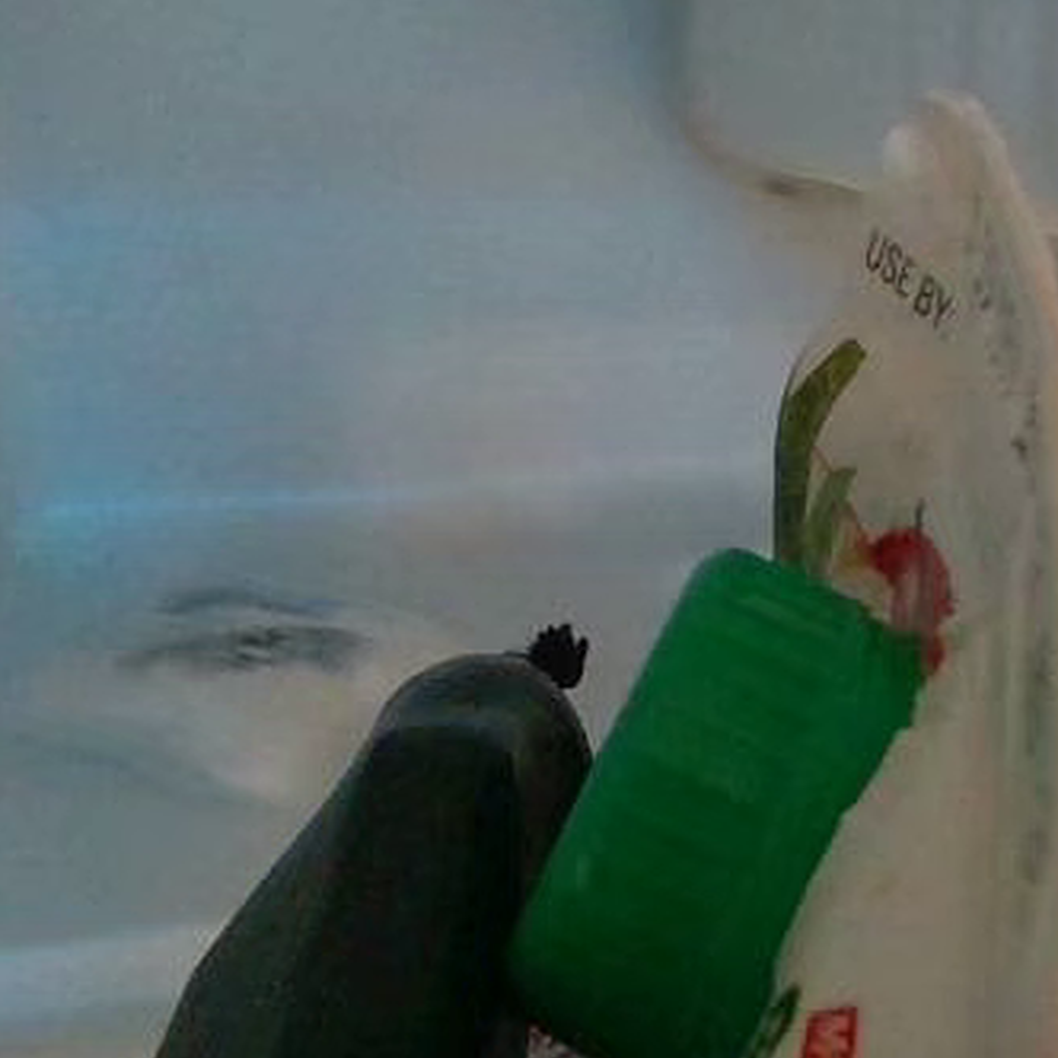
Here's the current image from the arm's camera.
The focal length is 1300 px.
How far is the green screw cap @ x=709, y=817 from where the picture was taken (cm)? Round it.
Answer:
Depth: 7 centimetres.
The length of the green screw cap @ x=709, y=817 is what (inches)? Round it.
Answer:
About 1 inch, I think.
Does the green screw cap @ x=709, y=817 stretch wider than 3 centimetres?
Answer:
Nope
